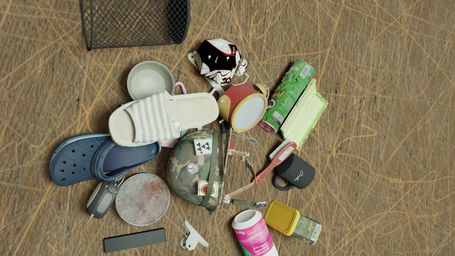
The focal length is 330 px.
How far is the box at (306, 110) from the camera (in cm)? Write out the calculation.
Endpoints: (316, 80), (281, 135)
Real size ≈ 19.4 cm
Apparent size = √((316 − 281)² + (135 − 80)²) = 65 px
Distance = focal length × real size ÷ apparent size = 330 × 19.4 ÷ 65 = 98.5 cm
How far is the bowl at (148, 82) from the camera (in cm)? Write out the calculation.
Endpoints: (126, 80), (175, 80)
Real size ≈ 11.9 cm
Apparent size = 175 − 126 = 49 px
Distance = focal length × real size ÷ apparent size = 330 × 11.9 ÷ 49 = 80.1 cm
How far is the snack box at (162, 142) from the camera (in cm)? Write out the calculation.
Endpoints: (120, 104), (177, 141)
Real size ≈ 17.0 cm
Apparent size = √((177 − 120)² + (141 − 104)²) = 68 px
Distance = focal length × real size ÷ apparent size = 330 × 17.0 ÷ 68 = 82.5 cm
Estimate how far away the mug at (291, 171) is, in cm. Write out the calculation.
Endpoints: (274, 172), (315, 172)
Real size ≈ 12.0 cm
Apparent size = 315 − 274 = 41 px
Distance = focal length × real size ÷ apparent size = 330 × 12.0 ÷ 41 = 96.6 cm
